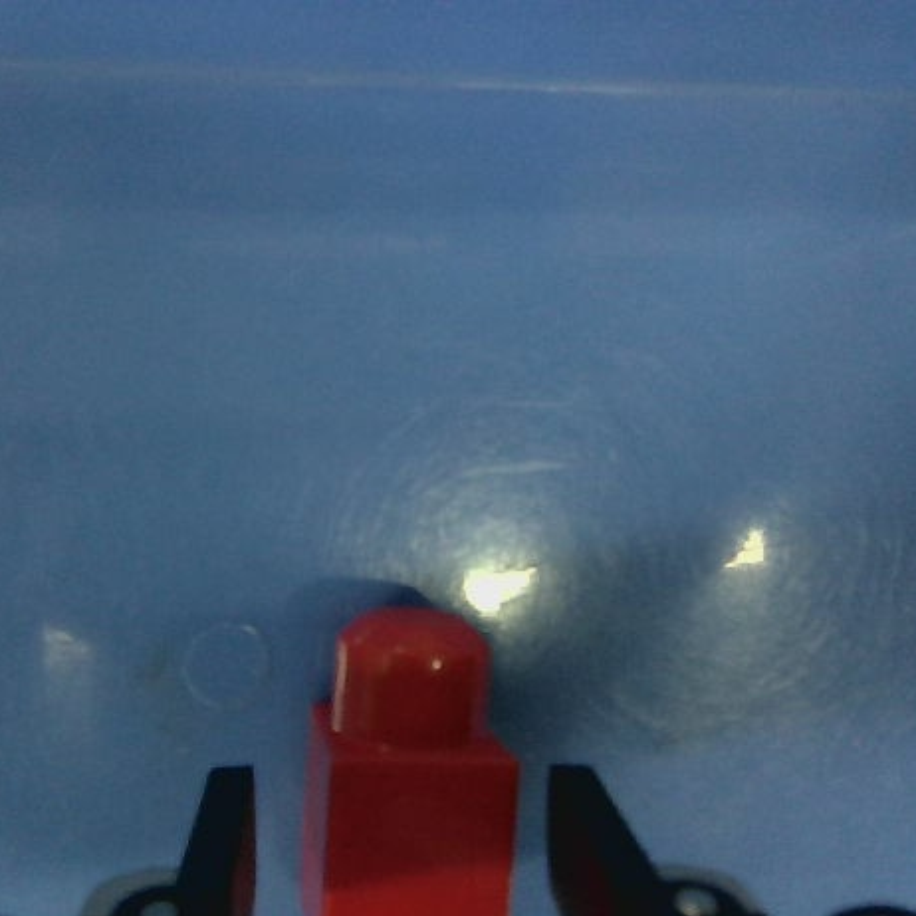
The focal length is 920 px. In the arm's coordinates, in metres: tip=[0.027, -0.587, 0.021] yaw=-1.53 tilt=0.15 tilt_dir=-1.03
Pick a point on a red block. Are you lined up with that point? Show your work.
Red block: pixel (411, 794)
Where the gripper would land: (411, 809)
Offset right in the picture: about -0.003 m
Offset up in the picture: about 0.009 m
Picture right, in the arm's axes = (cos(yaw), sin(yaw)) = (cos(-1.53), sin(-1.53)) = (0.041, -0.999)
Picture up, in the arm's axes = (-sin(yaw), cos(yaw)) = (0.999, 0.041)
Move = offset right * picture right + offset up * picture up = -0.003 * (0.041, -0.999) + 0.009 * (0.999, 0.041) = (0.009, 0.003) m
New position = tip + move = (0.027, -0.587) + (0.009, 0.003) = (0.036, -0.584) m
Distance to move = sqrt(0.009^2 + 0.003^2) = 0.009 m
Lined up (within 0.02 m)? 0.009 < 0.02, so yes
